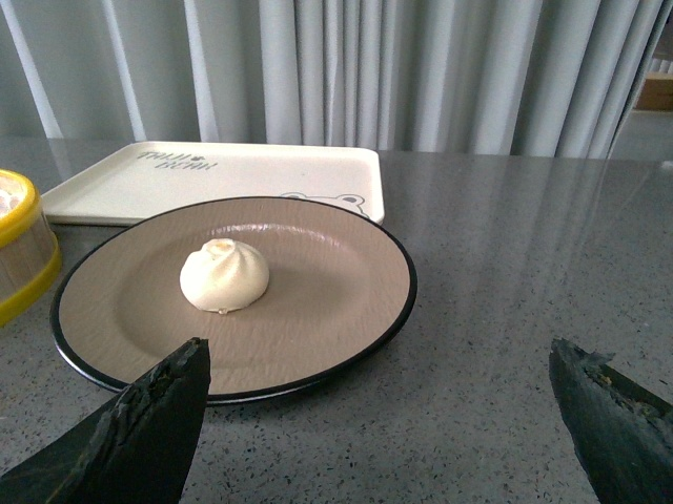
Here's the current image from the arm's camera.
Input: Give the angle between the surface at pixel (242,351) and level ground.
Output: ~5°
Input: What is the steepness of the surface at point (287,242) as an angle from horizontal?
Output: ~26°
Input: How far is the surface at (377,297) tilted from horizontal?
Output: ~25°
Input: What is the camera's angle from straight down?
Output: ~61°
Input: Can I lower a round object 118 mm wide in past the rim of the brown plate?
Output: yep
